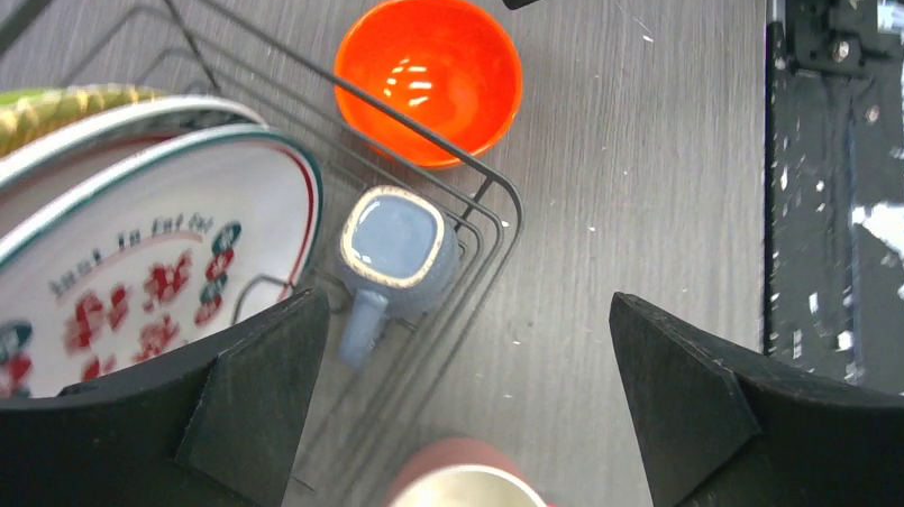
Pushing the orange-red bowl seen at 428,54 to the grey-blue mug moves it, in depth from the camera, closer
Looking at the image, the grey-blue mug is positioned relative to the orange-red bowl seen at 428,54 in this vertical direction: down.
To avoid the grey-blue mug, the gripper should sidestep right.
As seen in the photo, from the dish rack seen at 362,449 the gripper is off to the right.
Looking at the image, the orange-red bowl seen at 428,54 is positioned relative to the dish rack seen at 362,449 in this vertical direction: up.
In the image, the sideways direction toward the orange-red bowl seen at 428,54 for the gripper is left.
